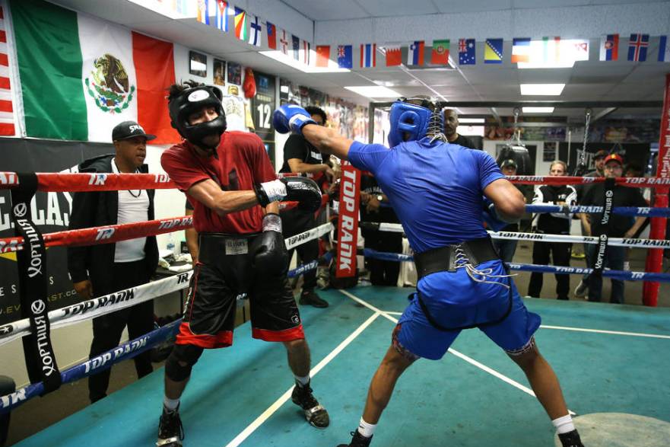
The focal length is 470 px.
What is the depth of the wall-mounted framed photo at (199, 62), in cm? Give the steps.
Edge pixels: (198, 52), (198, 76)
Actual size: about 33.3 cm
Size in the image = 76 - 52 = 24 px
Depth = focal length * actual size / size in the image = 470 * 33.3 / 24 = 652.1 cm
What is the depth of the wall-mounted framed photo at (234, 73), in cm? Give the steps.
Edge pixels: (234, 62), (234, 84)
Actual size: about 34.2 cm
Size in the image = 84 - 62 = 22 px
Depth = focal length * actual size / size in the image = 470 * 34.2 / 22 = 730.6 cm
